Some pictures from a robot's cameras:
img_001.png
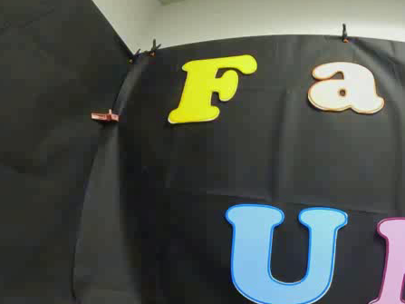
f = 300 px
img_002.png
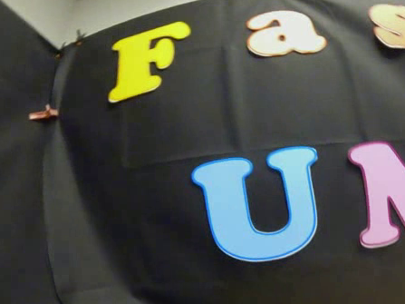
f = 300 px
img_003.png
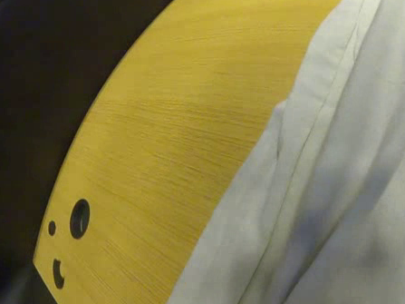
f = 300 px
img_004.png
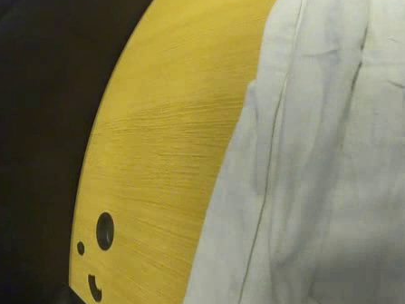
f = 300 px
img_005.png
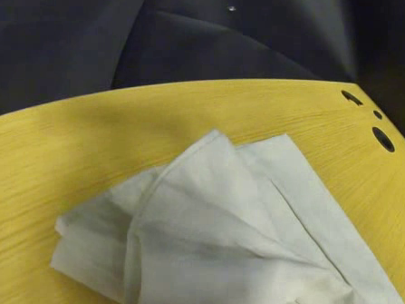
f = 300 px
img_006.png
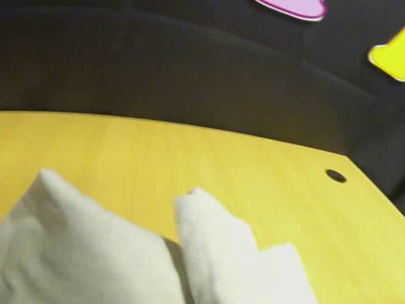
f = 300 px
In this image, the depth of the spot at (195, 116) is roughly 56.6 cm.
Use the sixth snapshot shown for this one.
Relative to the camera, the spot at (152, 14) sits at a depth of 38.2 cm.
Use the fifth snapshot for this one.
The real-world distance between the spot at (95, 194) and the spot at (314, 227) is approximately 15.9 cm.
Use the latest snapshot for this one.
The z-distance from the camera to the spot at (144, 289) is 14.4 cm.
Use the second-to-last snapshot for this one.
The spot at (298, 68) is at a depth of 52.2 cm.
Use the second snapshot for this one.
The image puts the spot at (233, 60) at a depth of 89.1 cm.
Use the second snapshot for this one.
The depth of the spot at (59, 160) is 98.2 cm.
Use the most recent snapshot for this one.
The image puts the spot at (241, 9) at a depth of 39.9 cm.
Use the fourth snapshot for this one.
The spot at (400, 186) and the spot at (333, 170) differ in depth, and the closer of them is the spot at (400, 186).
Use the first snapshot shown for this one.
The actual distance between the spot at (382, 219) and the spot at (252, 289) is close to 44.1 cm.
